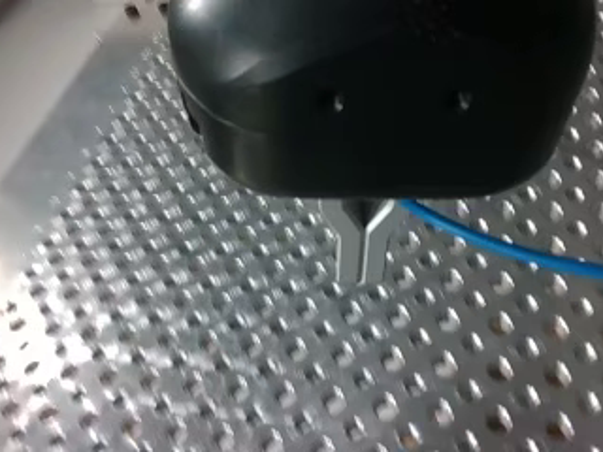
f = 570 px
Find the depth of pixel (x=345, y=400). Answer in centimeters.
21.8
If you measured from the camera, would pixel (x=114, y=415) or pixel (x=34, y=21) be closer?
pixel (x=114, y=415)
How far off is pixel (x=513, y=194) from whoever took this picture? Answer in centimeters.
26.2
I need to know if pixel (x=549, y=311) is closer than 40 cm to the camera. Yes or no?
yes
